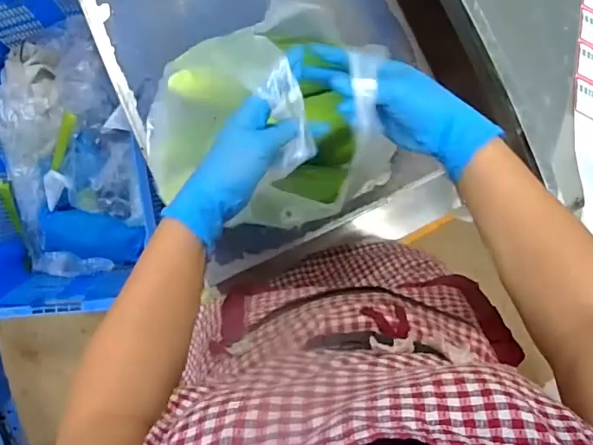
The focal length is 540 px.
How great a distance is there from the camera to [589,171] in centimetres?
59.3

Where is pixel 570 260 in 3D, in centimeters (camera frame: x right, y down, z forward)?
(20.1, 3.1, 35.5)

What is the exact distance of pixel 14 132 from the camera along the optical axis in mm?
1174

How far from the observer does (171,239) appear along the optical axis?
41.5 centimetres

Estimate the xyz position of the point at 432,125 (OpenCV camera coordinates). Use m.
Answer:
(0.115, -0.081, 0.437)

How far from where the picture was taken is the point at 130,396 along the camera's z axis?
0.348 meters

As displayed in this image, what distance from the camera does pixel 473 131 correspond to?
0.425m

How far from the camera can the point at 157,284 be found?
392 millimetres

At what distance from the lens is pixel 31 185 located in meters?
1.195

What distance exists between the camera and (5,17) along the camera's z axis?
1.103m

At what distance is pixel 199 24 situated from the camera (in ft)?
2.422
